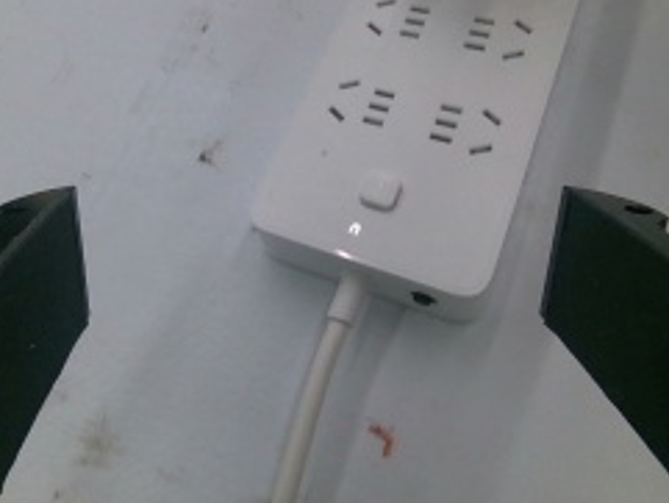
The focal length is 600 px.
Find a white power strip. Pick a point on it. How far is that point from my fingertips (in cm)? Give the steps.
Where the fingertips would meet: pixel (312, 254), depth ≈ 11.4 cm
White power strip: pixel (398, 170), depth ≈ 21.1 cm
Ahead = object depth − fingertip depth = 21.1 − 11.4 = 9.7 cm
Right of the fingertips ≈ 3.8 cm
Down from the fingertips ≈ -2.3 cm
Distance = √(ahead² + right² + down²) = √(9.7² + 3.8² + (-2.3)²) = 10.7 cm
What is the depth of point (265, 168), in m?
0.259
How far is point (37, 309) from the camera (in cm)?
8.7
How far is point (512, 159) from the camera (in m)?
0.204
